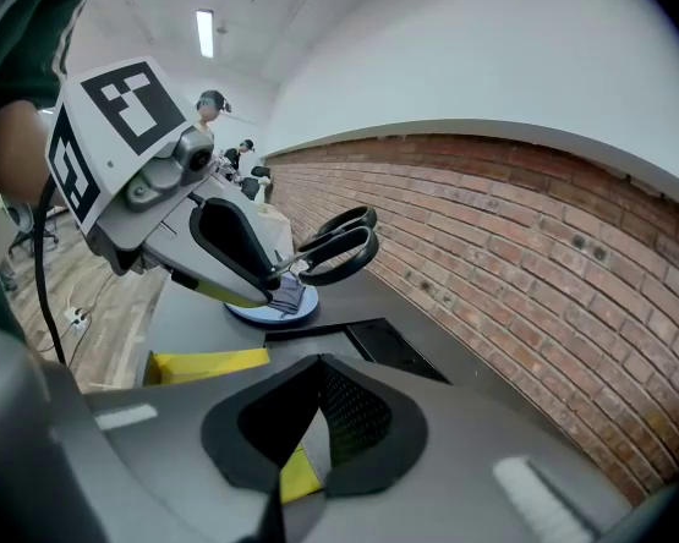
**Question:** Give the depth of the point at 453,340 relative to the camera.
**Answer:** About 56.2 centimeters.

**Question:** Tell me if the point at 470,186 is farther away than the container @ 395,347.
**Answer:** Yes

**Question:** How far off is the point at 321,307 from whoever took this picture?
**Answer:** 50.1 centimeters from the camera.

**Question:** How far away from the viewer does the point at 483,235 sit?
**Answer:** About 52.8 centimeters from the camera.

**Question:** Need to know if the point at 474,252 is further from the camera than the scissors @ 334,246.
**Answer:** Yes

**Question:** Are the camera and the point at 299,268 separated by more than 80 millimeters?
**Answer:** Yes

